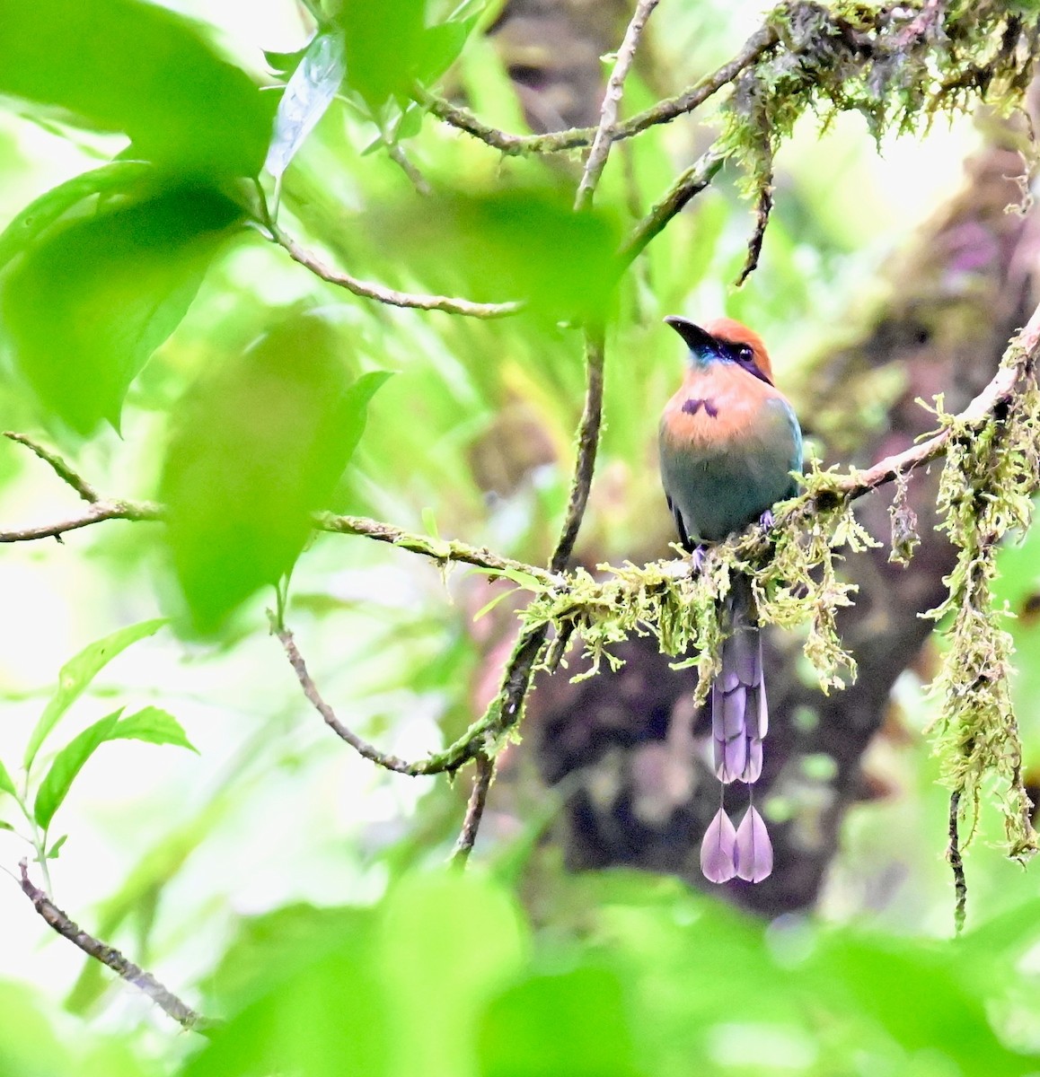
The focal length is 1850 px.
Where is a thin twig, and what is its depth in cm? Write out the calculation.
Position in the image: (615, 131)
Endpoints: (444, 122), (774, 44)
Size in the image = √((774 − 444)² + (122 − 44)²) = 339 px
Physical size ≈ 16.8 cm
Distance from the camera = focal length × physical size ÷ size in the image = 1850 × 16.8 ÷ 339 = 91.7 cm
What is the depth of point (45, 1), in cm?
52.2
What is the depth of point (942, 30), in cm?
92.0
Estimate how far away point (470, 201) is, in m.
0.528
